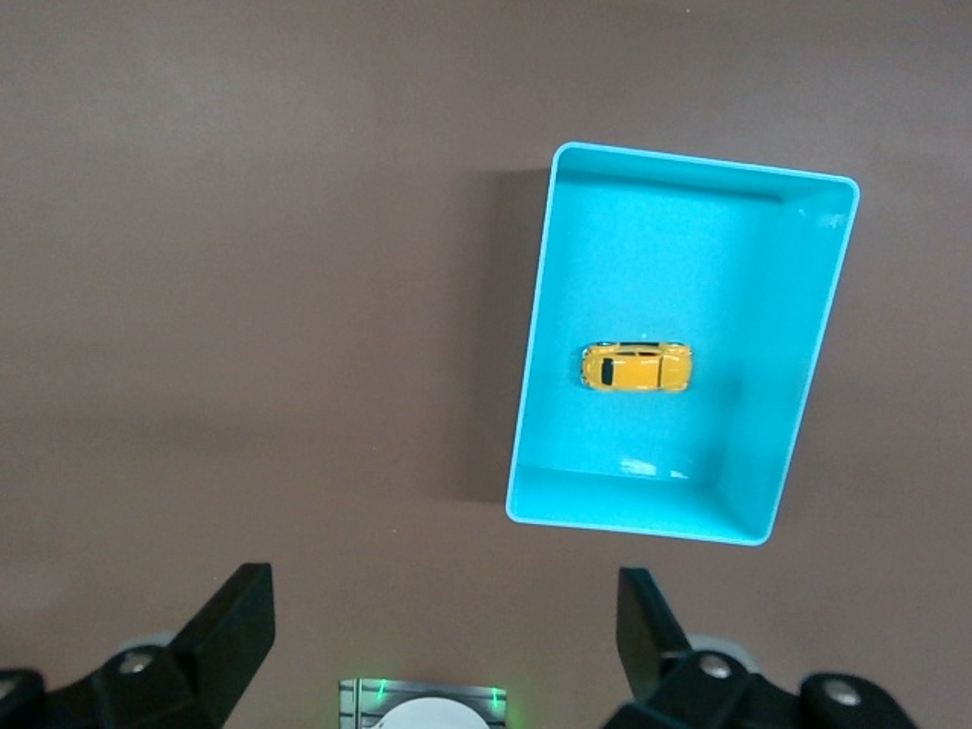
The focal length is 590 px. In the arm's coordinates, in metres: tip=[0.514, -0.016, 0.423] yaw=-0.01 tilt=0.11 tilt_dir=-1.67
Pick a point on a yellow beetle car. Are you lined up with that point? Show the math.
Yellow beetle car: pixel (615, 365)
Going straight down, the gripper lands at: (478, 330)
Gap right in the image: about 0.128 m
Gap up in the image: about -0.028 m
Image right, in the arm's axes = (cos(yaw), sin(yaw)) = (cos(-0.01), sin(-0.01)) = (1.000, -0.010)
Image up, in the arm's axes = (-sin(yaw), cos(yaw)) = (0.010, 1.000)
Move = gap right * image right + gap up * image up = 0.128 * (1.000, -0.010) + (-0.028) * (0.010, 1.000) = (0.128, -0.029) m
Target = tip + move = (0.514, -0.016) + (0.128, -0.029) = (0.642, -0.045) m
Length of the move = sqrt(0.128^2 + (-0.029)^2) = 0.131 m
Lined up (within 0.02 m)? 0.131 >= 0.02, so no
